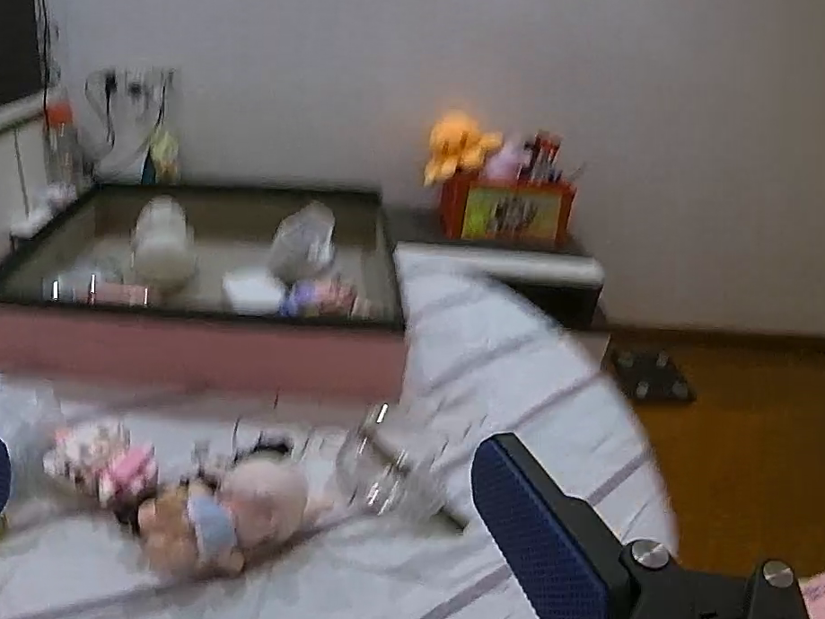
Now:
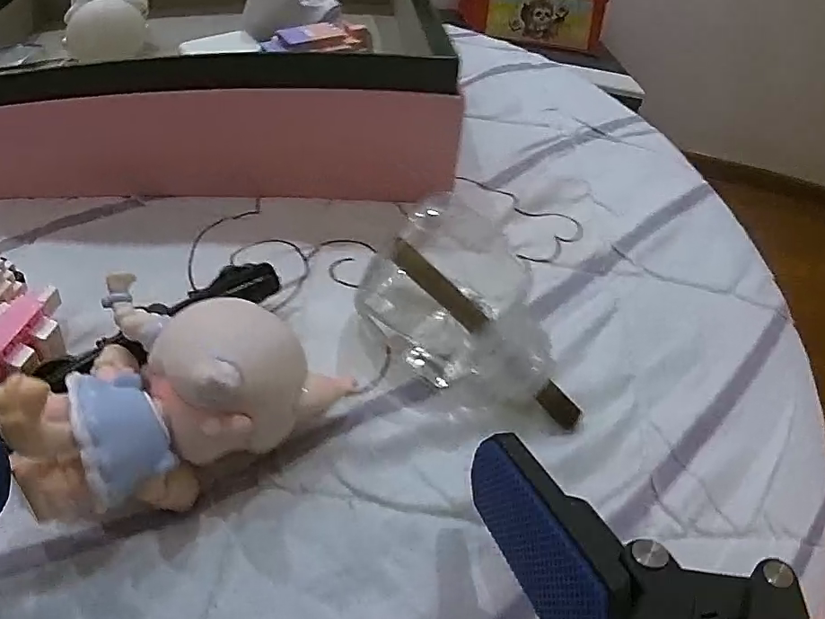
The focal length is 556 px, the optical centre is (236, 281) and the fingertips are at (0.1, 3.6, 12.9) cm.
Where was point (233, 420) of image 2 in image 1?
[271, 518]
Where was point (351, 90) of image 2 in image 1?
[340, 336]
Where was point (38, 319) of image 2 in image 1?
[145, 463]
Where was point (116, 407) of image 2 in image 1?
[210, 508]
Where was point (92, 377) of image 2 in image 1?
[193, 494]
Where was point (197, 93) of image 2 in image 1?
[239, 331]
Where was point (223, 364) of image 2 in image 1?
[269, 486]
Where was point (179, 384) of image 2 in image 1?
[242, 498]
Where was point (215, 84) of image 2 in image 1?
[258, 327]
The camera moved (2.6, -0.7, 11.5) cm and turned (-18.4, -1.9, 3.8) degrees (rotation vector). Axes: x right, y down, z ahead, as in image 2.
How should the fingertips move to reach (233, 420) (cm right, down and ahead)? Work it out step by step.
Match in image 1: (271, 518)
Lens distortion: too large to triangulate
Depth ~ 11.6 cm
Right of the camera = (x - centre x) * depth / focal length = (233 - 236) * 11.6 / 556 = -0.1 cm
Down from the camera = (y - centre y) * depth / focal length = (420 - 281) * 11.6 / 556 = 2.9 cm
Offset = (right, down, depth) - fingertips = (-0.1, 2.9, 11.6) - (0.1, 3.6, 12.9) = (-0.2, -0.7, -1.3) cm
Between the fingers? maybe
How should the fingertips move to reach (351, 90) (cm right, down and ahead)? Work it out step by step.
Match in image 1: (340, 336)
Lens distortion: too large to triangulate
Depth ~ 17.0 cm
Right of the camera ~ 3.7 cm
Down from the camera ~ -6.2 cm
Offset = (right, down, depth) - fingertips = (3.7, -6.2, 17.0) - (0.1, 3.6, 12.9) = (3.6, -9.8, 4.1) cm
Between the fingers? no
